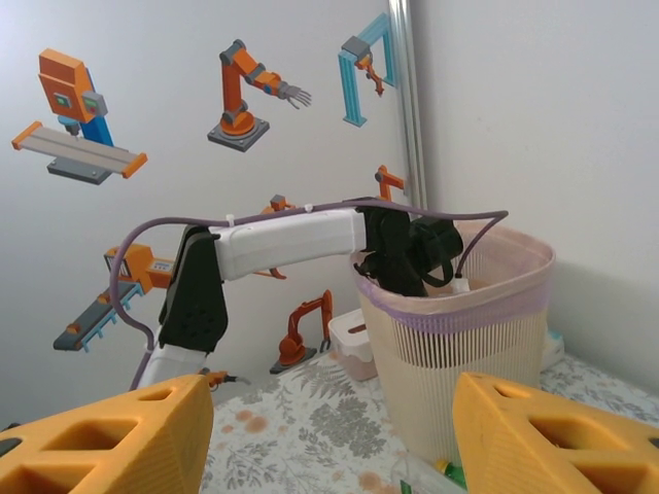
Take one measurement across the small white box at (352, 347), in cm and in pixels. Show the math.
Actual span ≈ 14.2 cm
Endpoints: (344, 313), (360, 379)
Span in the image = √((360 − 344)² + (379 − 313)²) = 68 px
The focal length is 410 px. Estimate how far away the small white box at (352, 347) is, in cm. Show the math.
Depth = focal length × actual span ÷ span in the image = 410 × 14.2 ÷ 68 = 85.6 cm
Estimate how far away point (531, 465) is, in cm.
6.0
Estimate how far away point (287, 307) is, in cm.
92.6
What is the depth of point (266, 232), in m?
0.45
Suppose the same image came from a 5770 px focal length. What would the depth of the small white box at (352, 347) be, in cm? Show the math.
Depth = focal length × actual span ÷ span in the image = 5770 × 14.2 ÷ 68 = 1204.9 cm
